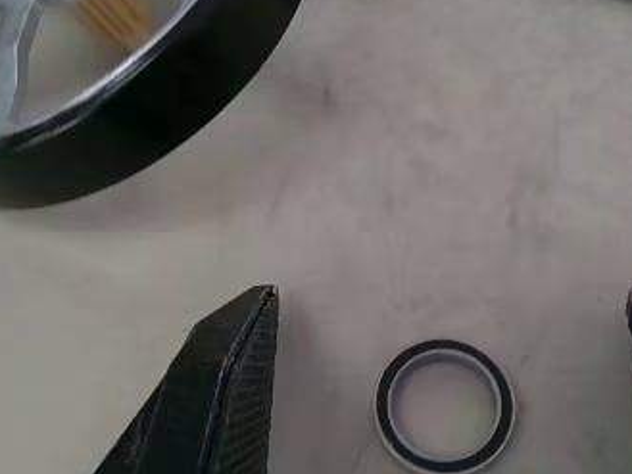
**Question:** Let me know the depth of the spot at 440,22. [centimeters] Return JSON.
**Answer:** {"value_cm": 14.5}

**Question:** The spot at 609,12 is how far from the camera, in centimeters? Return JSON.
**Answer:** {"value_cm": 14.1}

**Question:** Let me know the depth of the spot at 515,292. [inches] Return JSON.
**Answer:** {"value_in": 4.6}

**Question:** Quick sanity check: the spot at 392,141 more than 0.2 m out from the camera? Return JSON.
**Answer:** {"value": false}

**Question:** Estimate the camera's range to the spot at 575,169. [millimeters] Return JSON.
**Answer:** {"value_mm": 126}

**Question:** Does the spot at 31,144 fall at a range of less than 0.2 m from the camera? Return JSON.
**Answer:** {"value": true}

